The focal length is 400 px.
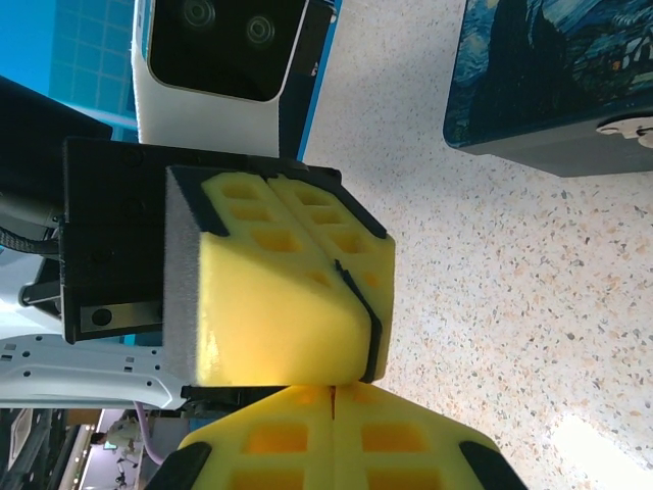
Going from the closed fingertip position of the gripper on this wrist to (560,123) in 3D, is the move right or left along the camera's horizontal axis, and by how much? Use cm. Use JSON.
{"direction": "right", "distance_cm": 7.8}

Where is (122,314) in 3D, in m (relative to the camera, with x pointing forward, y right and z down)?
(0.133, -0.069, 0.022)

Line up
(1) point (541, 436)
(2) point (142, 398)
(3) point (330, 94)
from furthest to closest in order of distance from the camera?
(3) point (330, 94) > (2) point (142, 398) > (1) point (541, 436)

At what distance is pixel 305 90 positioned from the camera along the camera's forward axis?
735 millimetres

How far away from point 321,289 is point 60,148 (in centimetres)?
15.1

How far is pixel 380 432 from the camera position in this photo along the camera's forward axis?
72 millimetres

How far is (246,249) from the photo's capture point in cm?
7.9

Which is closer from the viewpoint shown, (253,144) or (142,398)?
(253,144)

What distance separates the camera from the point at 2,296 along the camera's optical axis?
0.775 feet

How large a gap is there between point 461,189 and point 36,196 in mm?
254

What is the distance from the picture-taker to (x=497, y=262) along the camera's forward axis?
249 millimetres

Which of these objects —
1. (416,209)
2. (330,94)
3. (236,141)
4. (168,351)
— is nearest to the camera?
(168,351)

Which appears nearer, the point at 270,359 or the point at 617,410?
the point at 270,359

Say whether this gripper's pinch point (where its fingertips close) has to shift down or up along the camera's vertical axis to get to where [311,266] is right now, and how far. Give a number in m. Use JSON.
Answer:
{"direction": "up", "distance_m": 0.031}

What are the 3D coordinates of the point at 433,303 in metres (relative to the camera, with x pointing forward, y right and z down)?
(0.301, 0.079, 0.041)

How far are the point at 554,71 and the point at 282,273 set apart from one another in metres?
0.129

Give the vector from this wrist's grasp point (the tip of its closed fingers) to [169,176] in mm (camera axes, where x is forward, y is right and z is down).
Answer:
(9, -42, -53)

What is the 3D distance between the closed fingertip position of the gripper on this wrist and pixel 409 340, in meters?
0.239

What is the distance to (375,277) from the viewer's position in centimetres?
8.7

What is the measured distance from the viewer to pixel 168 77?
0.115 meters

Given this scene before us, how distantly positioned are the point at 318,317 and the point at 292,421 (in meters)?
0.019

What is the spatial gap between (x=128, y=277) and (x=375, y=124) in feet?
1.213

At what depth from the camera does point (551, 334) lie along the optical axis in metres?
0.207

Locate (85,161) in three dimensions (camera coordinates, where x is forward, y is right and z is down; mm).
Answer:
(109, -67, -24)

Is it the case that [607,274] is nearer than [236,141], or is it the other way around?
[236,141]

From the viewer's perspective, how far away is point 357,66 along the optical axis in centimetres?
52.1

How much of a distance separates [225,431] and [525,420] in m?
0.200
